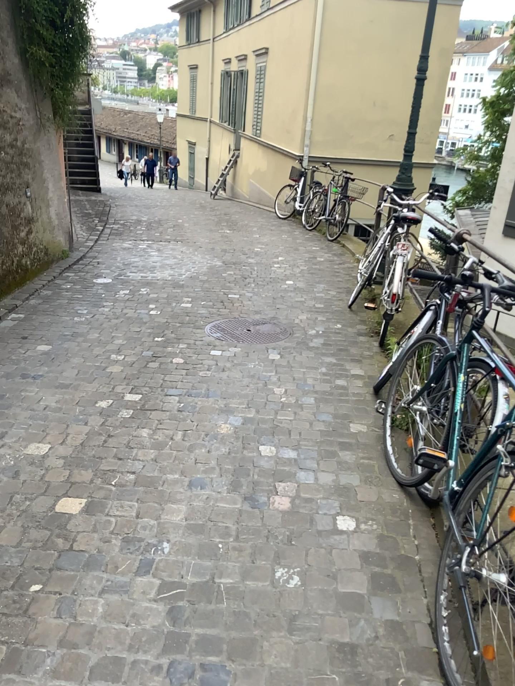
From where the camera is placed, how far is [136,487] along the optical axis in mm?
2459

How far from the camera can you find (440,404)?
100 inches

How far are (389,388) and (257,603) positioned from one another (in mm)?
1377

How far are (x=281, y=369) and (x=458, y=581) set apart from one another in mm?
2275

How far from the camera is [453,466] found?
2041 mm

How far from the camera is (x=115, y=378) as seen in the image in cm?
355

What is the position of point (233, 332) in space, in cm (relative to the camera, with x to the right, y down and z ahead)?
(-18, -3, 453)

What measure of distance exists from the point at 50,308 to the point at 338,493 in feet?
10.8

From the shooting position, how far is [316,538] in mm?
2184

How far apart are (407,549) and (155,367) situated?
2106mm

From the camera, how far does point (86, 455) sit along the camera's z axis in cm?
268

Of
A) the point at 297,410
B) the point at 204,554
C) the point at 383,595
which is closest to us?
the point at 383,595

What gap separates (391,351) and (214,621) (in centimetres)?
261

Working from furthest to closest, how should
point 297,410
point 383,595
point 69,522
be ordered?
point 297,410, point 69,522, point 383,595

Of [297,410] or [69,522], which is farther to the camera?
[297,410]

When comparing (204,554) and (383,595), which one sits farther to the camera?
(204,554)

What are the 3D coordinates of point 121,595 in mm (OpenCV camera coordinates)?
(-448, 857, 1877)

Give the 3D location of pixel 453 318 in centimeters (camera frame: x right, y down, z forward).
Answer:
(89, -8, 258)

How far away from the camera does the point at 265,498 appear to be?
2.43m

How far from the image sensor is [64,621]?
5.78 ft

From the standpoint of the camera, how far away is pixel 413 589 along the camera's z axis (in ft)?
6.40

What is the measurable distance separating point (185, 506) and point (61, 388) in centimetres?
139
